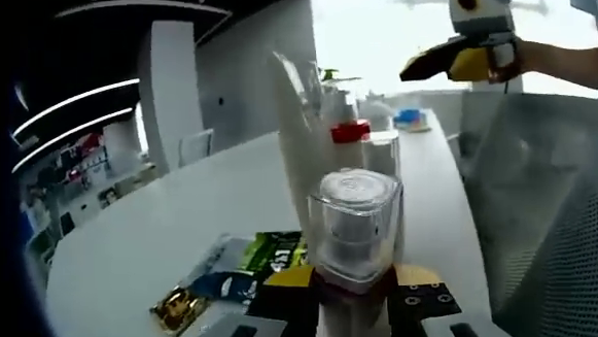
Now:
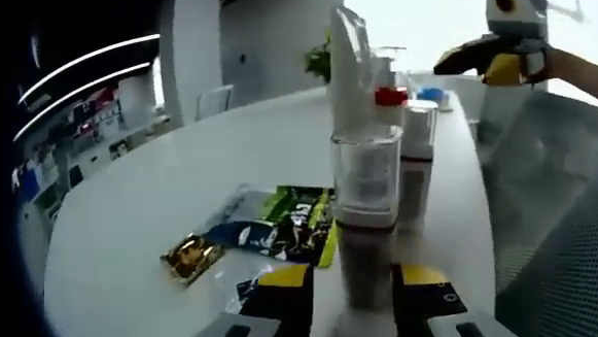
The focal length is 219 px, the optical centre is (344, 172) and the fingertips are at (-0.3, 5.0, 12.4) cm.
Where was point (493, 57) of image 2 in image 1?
[457, 53]
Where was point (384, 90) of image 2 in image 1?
[343, 126]
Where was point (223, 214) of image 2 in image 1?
[206, 266]
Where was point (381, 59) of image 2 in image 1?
[336, 94]
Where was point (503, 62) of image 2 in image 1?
[468, 56]
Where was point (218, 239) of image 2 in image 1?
[203, 291]
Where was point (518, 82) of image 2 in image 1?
[487, 78]
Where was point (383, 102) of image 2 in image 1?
[341, 139]
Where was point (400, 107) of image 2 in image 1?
[360, 142]
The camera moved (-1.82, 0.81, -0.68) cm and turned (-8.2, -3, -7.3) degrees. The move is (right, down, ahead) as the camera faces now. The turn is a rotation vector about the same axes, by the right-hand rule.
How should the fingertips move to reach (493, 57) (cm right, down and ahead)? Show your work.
In image 1: (457, 53)
Lens distortion: too large to triangulate
Depth ≈ 18.2 cm
Right of the camera ≈ 17.1 cm
Down from the camera ≈ -13.2 cm
From the fingertips = (right, down, depth) − fingertips = (17.1, -13.2, 18.2) − (-0.3, 5.0, 12.4) = (17.4, -18.2, 5.8) cm
Is that point where the fingertips would close? no
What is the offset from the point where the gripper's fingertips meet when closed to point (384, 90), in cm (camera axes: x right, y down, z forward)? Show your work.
In image 1: (343, 126)
Lens distortion: too large to triangulate
Depth ≈ 16.1 cm
Right of the camera ≈ 3.1 cm
Down from the camera ≈ -6.4 cm
From the fingertips = (right, down, depth) − fingertips = (3.1, -6.4, 16.1) − (-0.3, 5.0, 12.4) = (3.4, -11.4, 3.7) cm
Is that point where the fingertips would close? no
